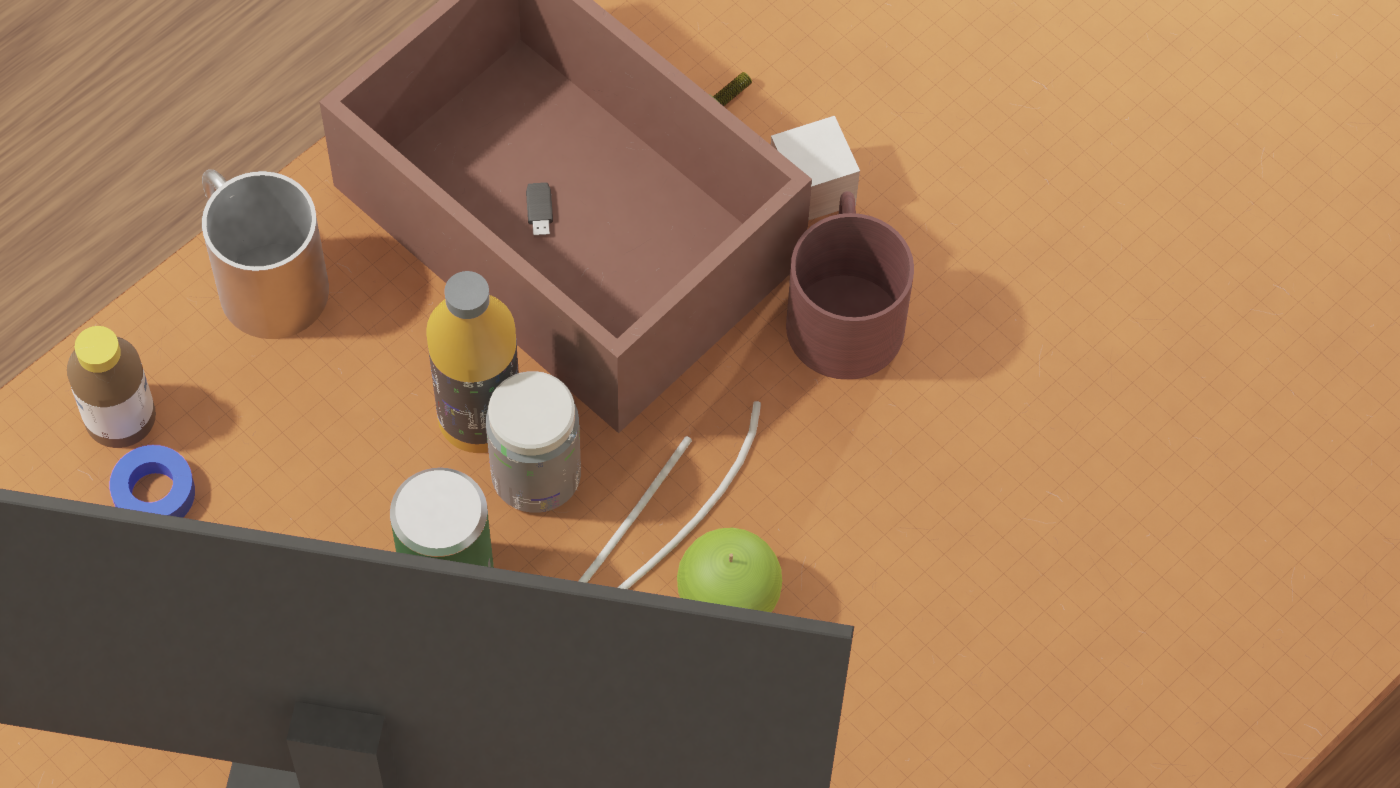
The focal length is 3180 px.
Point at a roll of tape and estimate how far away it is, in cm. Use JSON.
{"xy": [145, 466], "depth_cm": 228.3}
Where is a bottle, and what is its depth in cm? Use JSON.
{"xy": [110, 388], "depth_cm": 223.1}
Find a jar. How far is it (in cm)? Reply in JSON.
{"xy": [533, 442], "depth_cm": 219.0}
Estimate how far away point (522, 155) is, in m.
2.416
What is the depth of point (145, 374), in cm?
233.1
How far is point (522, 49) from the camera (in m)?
2.459
